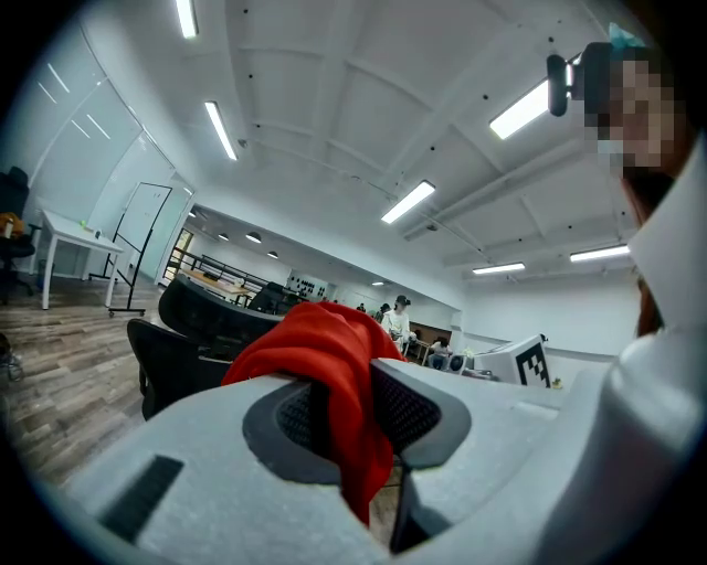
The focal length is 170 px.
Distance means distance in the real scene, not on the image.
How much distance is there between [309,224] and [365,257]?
1.616m

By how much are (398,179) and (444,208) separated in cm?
120.3

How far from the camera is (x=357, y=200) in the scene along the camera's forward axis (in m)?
4.051

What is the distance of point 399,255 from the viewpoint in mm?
4578

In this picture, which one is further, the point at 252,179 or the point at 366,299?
the point at 366,299

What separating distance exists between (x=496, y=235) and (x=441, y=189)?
1771 millimetres

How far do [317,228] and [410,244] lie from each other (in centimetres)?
267.3

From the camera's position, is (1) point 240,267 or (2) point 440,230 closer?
(2) point 440,230

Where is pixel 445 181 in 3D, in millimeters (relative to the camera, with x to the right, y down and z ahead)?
(1690, -1815, 2587)

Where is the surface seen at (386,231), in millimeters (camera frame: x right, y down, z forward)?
(895, -1357, 4500)

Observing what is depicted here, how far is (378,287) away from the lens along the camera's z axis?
6.110 meters

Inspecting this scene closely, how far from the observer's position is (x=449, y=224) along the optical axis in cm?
337.8

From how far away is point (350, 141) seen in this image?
99.01 inches

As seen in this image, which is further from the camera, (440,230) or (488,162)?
(440,230)

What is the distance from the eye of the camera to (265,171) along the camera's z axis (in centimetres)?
361.6

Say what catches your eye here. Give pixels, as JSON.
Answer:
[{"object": "cloth", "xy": [330, 380]}, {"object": "chair", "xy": [182, 342]}]

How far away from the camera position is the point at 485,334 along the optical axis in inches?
164.41

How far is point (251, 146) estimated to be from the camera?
2715 mm
